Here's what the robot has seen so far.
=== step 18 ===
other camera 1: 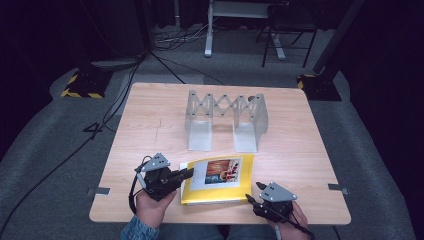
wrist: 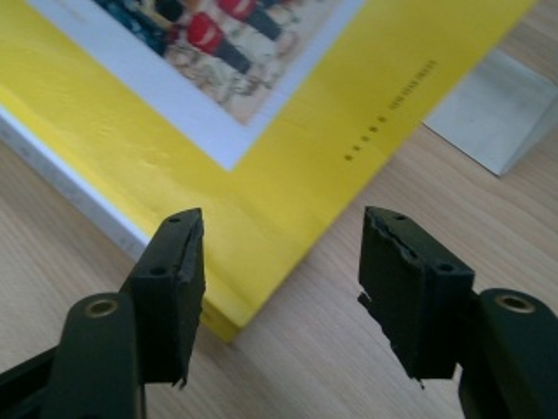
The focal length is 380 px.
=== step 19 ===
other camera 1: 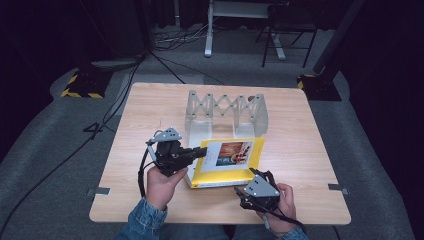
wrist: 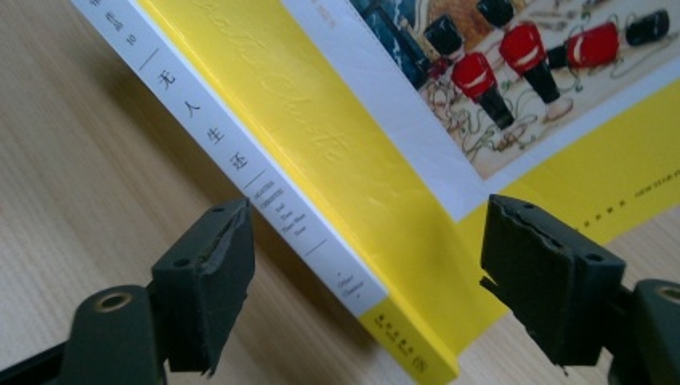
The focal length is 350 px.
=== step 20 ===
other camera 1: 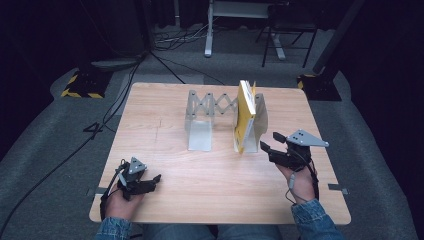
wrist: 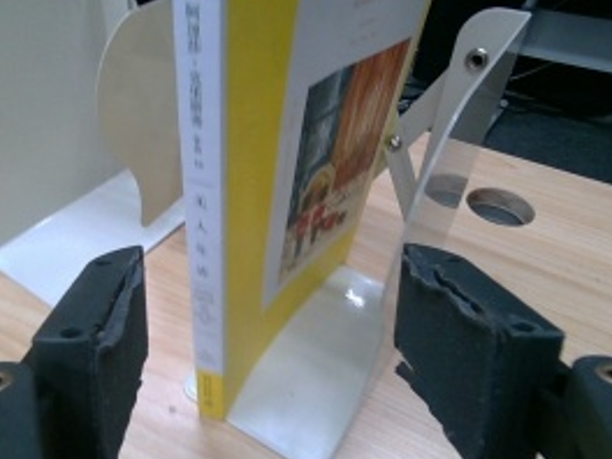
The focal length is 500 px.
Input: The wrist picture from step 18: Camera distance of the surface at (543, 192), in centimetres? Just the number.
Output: 23.0
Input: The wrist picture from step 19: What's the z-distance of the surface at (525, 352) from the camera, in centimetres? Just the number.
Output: 19.2
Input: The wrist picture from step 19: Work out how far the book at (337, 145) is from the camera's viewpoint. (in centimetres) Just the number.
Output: 15.3
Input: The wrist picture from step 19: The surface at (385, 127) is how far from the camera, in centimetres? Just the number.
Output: 15.5
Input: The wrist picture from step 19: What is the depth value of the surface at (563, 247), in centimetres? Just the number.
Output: 7.2
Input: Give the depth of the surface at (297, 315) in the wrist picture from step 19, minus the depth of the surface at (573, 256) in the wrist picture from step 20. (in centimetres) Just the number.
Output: -22.1
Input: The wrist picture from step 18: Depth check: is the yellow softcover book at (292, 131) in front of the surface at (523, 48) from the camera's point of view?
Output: yes
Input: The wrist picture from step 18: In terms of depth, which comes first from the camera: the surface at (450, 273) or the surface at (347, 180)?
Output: surface at (450, 273)
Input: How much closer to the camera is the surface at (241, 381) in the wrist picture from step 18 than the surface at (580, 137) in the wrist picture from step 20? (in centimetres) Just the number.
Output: 179.4
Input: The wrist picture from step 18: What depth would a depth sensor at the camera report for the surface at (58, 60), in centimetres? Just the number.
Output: 14.4
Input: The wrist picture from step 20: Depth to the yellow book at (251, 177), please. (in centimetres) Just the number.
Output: 17.4
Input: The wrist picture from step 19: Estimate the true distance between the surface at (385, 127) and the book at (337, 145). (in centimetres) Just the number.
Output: 2.3
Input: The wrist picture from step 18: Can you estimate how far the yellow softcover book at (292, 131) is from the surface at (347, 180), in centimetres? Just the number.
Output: 2.7
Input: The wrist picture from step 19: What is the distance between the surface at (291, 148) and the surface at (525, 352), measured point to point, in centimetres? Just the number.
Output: 17.0
